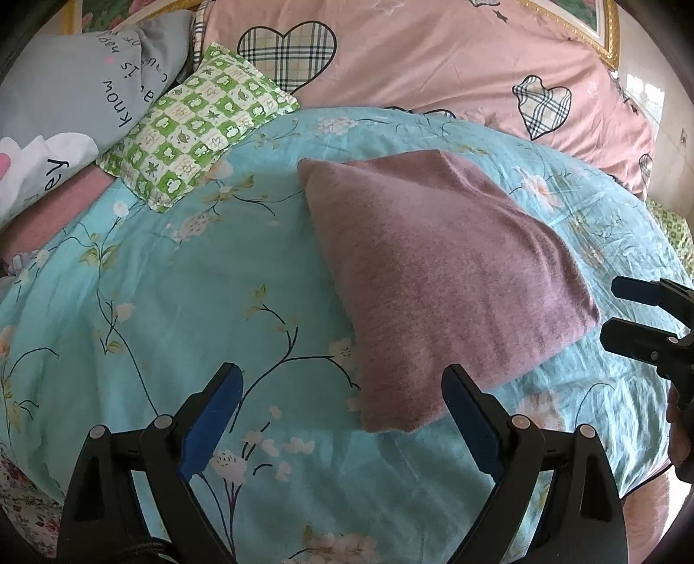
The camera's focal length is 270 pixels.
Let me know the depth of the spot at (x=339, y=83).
445mm

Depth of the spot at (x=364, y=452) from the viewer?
149mm

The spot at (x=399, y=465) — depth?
142mm

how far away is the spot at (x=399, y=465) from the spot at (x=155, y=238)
370mm

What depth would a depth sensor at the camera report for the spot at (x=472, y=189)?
266mm

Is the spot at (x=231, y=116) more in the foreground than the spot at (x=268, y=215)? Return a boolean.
false

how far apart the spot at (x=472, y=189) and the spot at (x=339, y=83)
401mm

